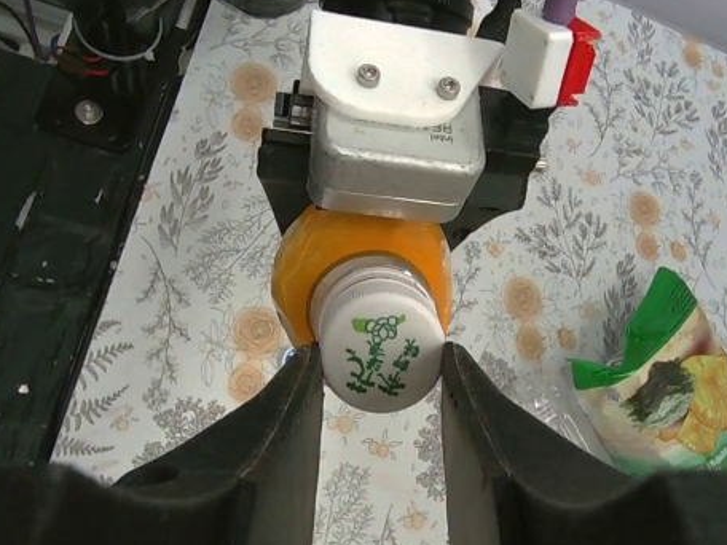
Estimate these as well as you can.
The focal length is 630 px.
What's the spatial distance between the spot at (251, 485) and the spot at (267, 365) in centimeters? 42.1cm
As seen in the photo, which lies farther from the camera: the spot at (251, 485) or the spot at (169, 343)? the spot at (169, 343)
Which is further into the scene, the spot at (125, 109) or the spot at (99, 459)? the spot at (125, 109)
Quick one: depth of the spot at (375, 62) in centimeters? 15.2cm
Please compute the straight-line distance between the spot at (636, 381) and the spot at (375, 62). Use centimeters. 38.2cm
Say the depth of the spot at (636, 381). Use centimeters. 45.1cm
